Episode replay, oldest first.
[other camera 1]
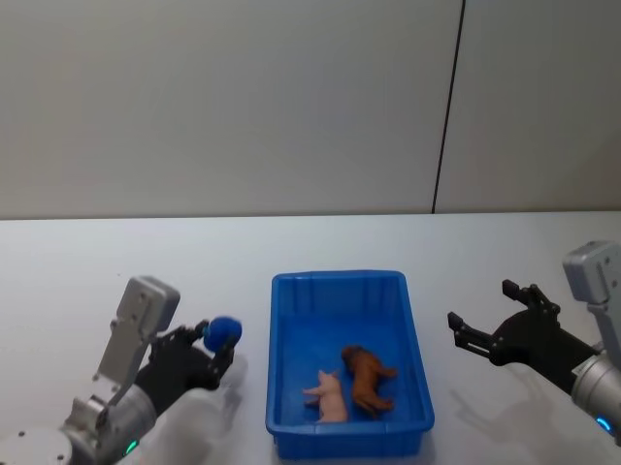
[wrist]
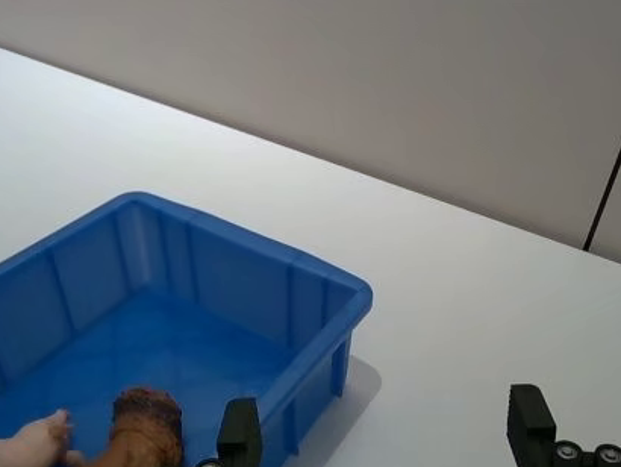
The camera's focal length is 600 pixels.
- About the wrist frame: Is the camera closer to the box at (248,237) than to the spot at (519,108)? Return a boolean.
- true
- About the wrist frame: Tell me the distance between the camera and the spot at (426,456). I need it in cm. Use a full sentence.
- The spot at (426,456) is at a depth of 31.2 centimetres.
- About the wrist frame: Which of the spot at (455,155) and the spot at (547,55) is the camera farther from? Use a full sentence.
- Depth comparison of the spot at (455,155) and the spot at (547,55): the farther is the spot at (455,155).
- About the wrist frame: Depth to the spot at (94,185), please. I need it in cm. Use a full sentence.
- The spot at (94,185) has a depth from the camera of 52.9 centimetres.
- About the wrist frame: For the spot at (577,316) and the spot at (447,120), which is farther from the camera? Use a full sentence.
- Between the spot at (577,316) and the spot at (447,120), the more distant from the lens is the spot at (447,120).
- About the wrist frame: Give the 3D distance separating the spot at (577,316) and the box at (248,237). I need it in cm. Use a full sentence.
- Going straight from the spot at (577,316) to the box at (248,237) covers 23.8 centimetres.
